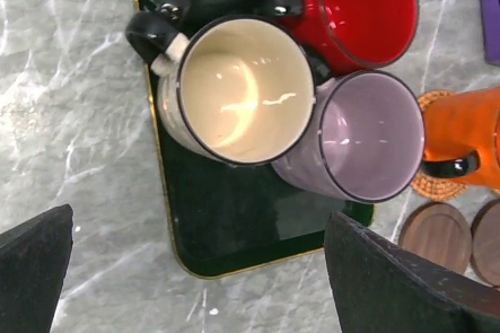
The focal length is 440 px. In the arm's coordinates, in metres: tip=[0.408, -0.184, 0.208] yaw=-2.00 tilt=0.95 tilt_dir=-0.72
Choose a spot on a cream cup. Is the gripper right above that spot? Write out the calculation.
Cream cup: at (238, 90)
Going straight down, the gripper lands at: (112, 193)
Error right in the picture: about 0.091 m
Error up in the picture: about 0.079 m
Picture right, in the arm's axes = (cos(yaw), sin(yaw)) = (cos(-2.00), sin(-2.00)) = (-0.416, -0.909)
Picture up, in the arm's axes = (-sin(yaw), cos(yaw)) = (0.909, -0.416)
Move = error right * picture right + error up * picture up = 0.091 * (-0.416, -0.909) + 0.079 * (0.909, -0.416) = (0.034, -0.116) m
New position = tip + move = (0.408, -0.184) + (0.034, -0.116) = (0.442, -0.300) m
Length of the move = sqrt(0.034^2 + (-0.116)^2) = 0.121 m
Lined up (within 0.02 m)? 0.121 >= 0.02, so no
